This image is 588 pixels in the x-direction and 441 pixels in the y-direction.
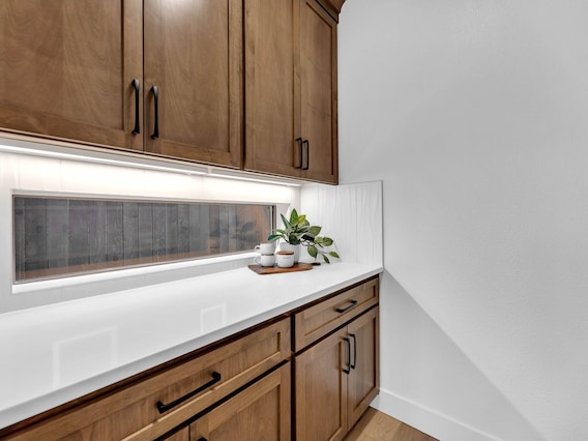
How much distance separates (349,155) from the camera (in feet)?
6.26

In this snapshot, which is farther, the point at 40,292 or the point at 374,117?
the point at 374,117

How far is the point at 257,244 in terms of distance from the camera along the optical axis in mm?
1872

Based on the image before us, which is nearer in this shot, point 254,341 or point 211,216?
point 254,341

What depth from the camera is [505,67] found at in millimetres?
1382

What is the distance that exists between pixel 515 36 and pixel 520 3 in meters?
0.14

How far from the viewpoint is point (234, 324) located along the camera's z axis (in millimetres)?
827

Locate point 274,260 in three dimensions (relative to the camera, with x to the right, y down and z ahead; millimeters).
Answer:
(-118, 238, 1709)

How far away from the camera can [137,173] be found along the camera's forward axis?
123cm

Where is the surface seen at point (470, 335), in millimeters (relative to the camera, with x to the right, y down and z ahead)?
(871, 572, 1466)

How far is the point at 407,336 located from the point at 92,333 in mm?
1548

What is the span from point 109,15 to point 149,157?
441 mm

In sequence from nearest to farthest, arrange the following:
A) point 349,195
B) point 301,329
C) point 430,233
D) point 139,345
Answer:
point 139,345 → point 301,329 → point 430,233 → point 349,195

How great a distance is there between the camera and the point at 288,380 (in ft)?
3.46

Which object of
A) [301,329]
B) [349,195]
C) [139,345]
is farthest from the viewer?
[349,195]

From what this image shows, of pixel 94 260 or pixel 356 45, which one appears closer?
pixel 94 260

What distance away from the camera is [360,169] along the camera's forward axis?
186 cm

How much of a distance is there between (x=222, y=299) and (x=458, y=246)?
1.20m

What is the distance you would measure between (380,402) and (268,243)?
1.17 metres

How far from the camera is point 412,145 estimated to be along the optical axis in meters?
1.65

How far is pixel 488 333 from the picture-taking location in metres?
1.42

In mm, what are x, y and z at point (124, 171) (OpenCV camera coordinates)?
(-721, -209, 1189)

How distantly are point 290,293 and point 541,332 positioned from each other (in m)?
1.11
